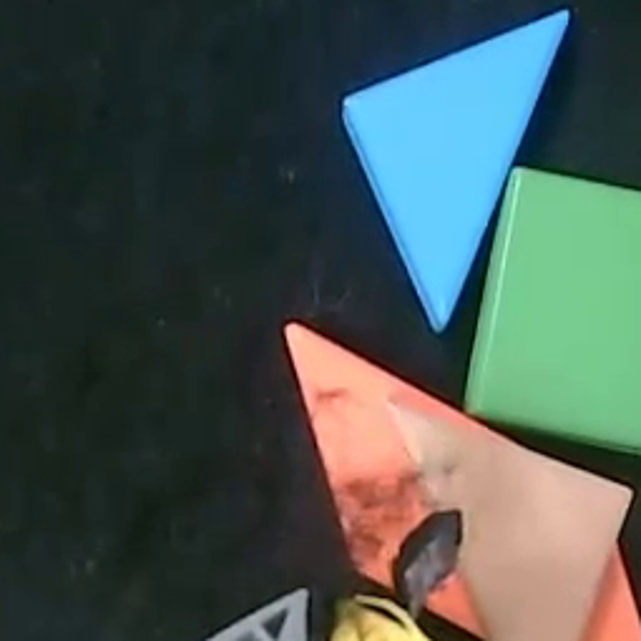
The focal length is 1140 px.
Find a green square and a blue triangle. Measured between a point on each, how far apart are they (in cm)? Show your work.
Green square: pixel (617, 290), depth ≈ 15.3 cm
Blue triangle: pixel (438, 129), depth ≈ 15.7 cm
Offset across the image ≈ 3.3 cm
Depth offset = 15.7 - 15.3 = 0.4 cm
Total distance = √(offset across the image² + depth offset²) = √(3.3² + 0.4²) = 3.3 cm
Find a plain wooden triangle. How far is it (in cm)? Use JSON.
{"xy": [544, 519], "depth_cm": 14.4}
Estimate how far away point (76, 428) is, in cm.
15.5
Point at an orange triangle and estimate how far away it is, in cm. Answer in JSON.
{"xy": [370, 468], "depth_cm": 14.9}
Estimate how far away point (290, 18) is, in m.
0.160
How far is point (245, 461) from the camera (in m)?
0.155
